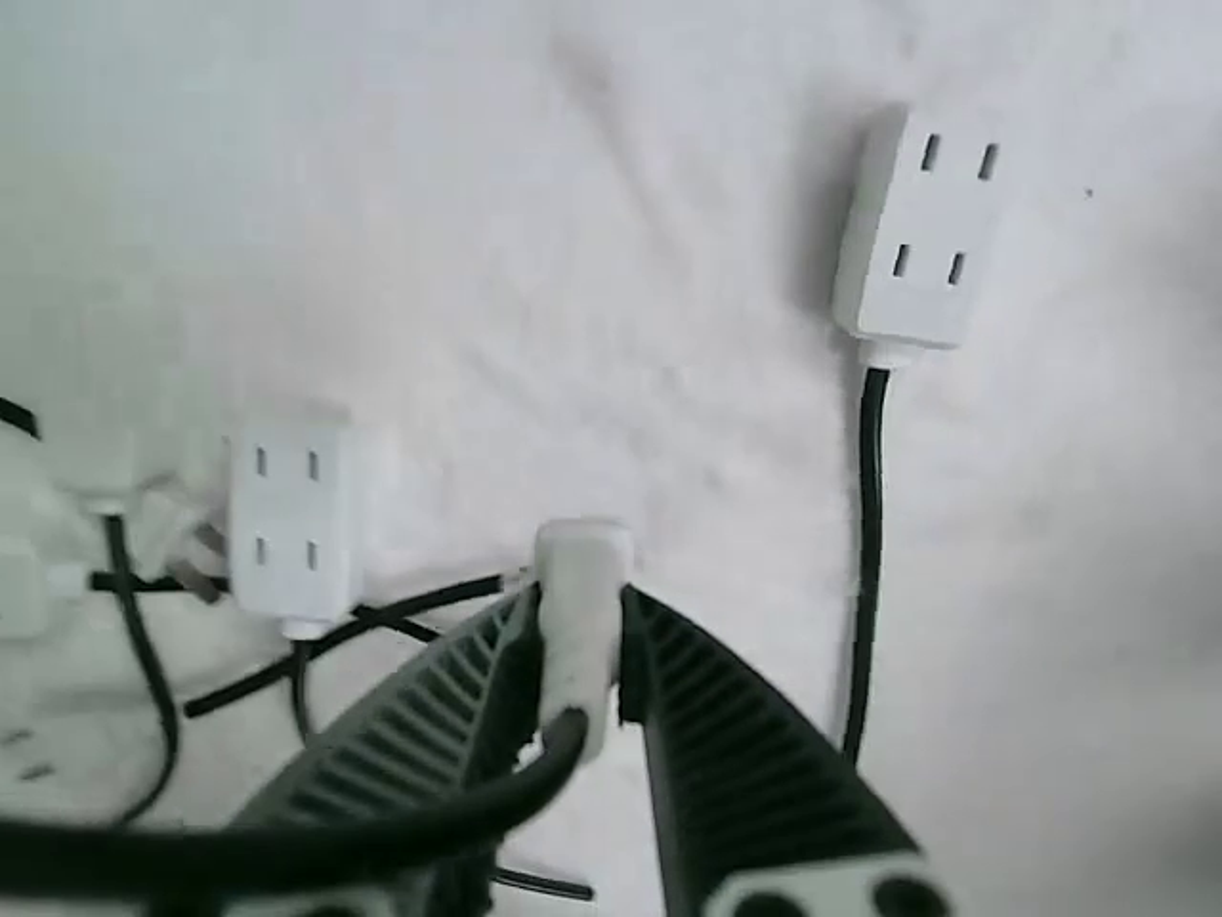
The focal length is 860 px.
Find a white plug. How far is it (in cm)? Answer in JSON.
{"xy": [930, 182], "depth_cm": 18.6}
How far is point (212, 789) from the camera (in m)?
0.249
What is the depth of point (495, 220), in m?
0.207
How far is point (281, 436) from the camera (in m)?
0.201
